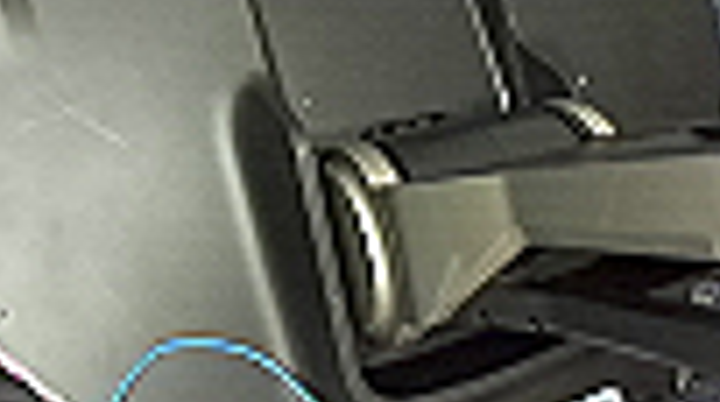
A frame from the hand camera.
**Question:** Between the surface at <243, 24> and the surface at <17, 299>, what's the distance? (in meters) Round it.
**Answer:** 0.22 meters

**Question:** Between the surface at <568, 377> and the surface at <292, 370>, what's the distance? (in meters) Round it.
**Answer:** 0.22 meters

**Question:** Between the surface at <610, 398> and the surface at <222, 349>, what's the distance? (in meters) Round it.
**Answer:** 0.30 meters

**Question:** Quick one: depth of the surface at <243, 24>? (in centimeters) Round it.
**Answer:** 42 centimeters

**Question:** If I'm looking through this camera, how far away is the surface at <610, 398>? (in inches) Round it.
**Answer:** 19 inches

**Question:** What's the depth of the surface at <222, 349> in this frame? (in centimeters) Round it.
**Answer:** 39 centimeters

